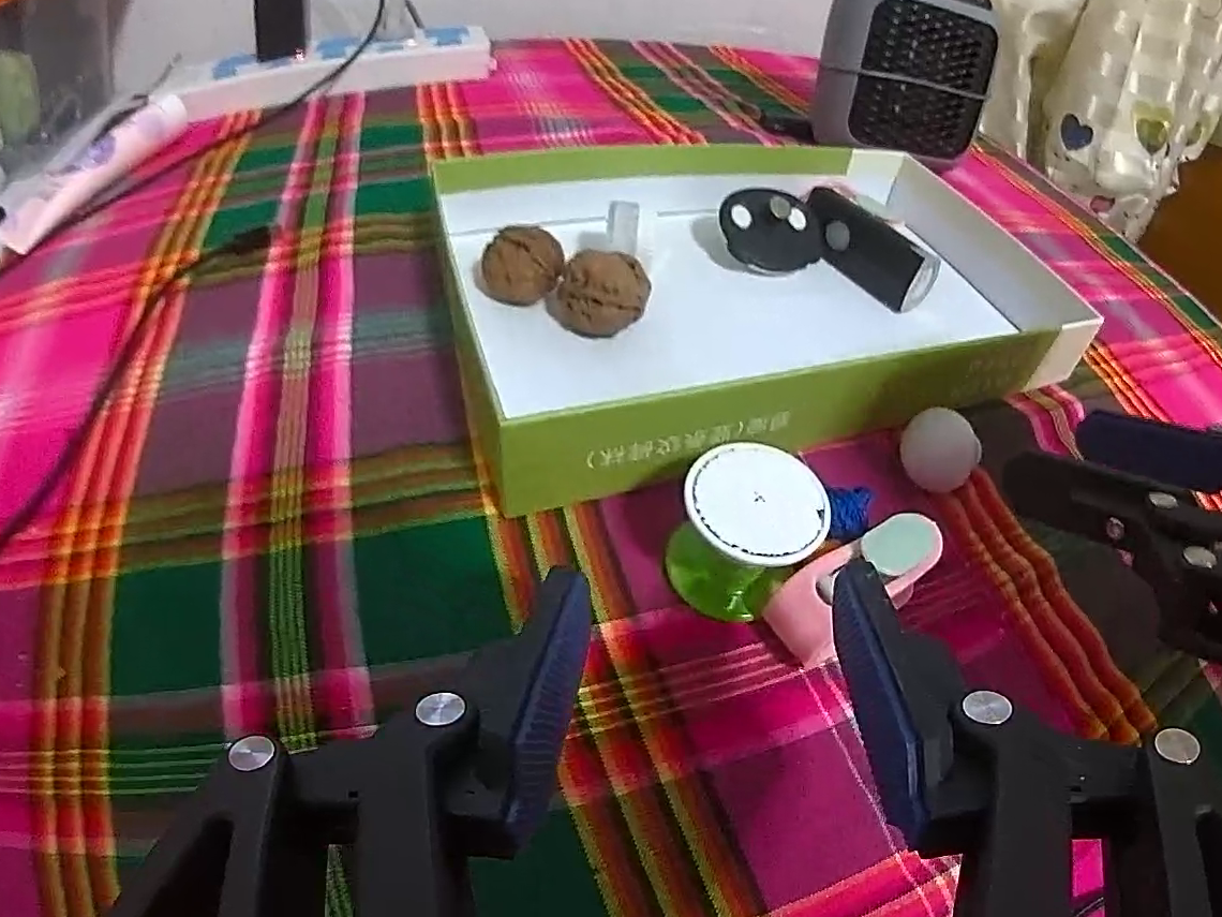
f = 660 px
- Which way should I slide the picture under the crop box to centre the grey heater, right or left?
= left
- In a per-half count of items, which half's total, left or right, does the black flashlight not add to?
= left
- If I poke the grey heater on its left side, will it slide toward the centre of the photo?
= no
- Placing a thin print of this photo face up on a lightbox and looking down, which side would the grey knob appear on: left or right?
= right
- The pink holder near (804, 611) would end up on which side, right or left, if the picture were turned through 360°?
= right
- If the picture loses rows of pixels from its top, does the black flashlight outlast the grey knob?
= no
